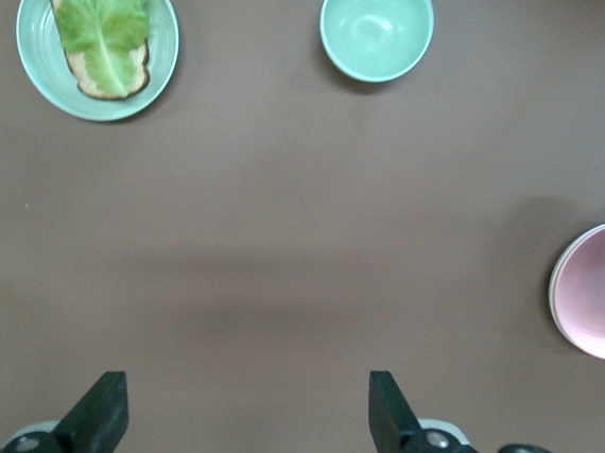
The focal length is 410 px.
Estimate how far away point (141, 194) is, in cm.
56.2
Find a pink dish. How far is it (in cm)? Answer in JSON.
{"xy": [580, 294], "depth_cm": 57.2}
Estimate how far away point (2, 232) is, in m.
0.567
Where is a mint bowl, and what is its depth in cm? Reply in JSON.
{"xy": [376, 24], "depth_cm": 51.8}
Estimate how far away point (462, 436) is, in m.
0.614
